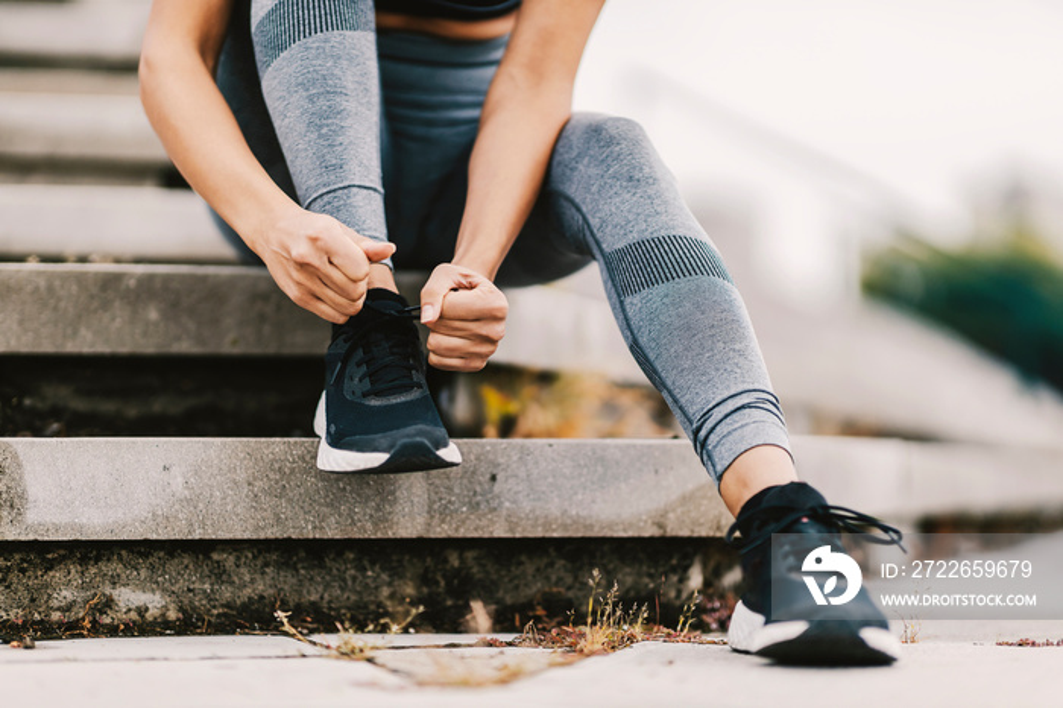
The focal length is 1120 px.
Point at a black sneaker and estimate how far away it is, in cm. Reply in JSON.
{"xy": [380, 395], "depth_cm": 95.2}
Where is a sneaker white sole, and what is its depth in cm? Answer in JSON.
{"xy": [811, 643], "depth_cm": 80.8}
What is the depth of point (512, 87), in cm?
112.8
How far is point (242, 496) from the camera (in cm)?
103.4
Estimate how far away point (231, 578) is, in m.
1.047
